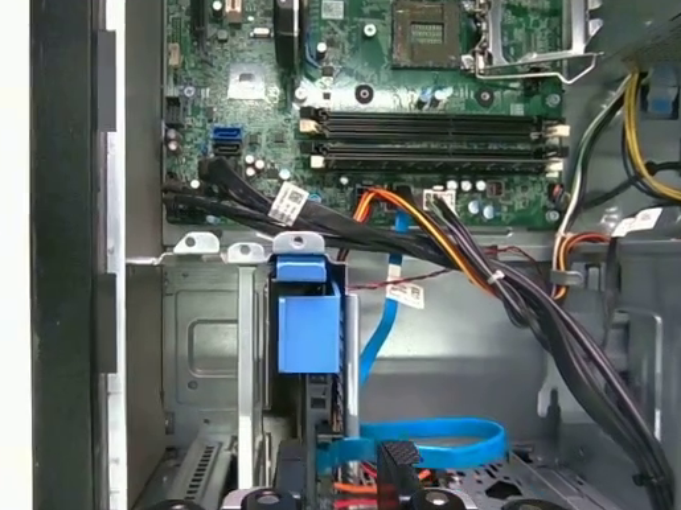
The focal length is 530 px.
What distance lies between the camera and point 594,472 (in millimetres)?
304

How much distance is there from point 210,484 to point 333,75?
9.50 inches

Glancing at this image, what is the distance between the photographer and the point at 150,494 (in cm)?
25.2

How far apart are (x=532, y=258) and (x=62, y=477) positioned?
28.4 centimetres

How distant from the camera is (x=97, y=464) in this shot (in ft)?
0.518

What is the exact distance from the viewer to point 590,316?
288mm

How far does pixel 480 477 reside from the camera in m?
0.317

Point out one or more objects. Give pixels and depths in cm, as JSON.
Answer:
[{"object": "motherboard", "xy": [393, 83], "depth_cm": 32.6}]

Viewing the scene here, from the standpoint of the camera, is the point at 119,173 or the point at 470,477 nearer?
the point at 119,173

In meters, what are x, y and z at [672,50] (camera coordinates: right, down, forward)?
(0.181, -0.112, 0.296)

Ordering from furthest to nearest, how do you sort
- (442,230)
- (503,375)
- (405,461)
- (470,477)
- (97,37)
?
(503,375)
(470,477)
(442,230)
(97,37)
(405,461)

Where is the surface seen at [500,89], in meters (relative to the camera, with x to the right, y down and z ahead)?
(0.099, -0.103, 0.333)

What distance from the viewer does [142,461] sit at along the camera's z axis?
0.254 metres

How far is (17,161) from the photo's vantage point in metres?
0.321

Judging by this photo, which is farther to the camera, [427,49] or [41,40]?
[427,49]

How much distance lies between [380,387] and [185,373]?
125 mm

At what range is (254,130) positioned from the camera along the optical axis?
12.45 inches

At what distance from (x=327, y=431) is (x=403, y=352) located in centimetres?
16.6
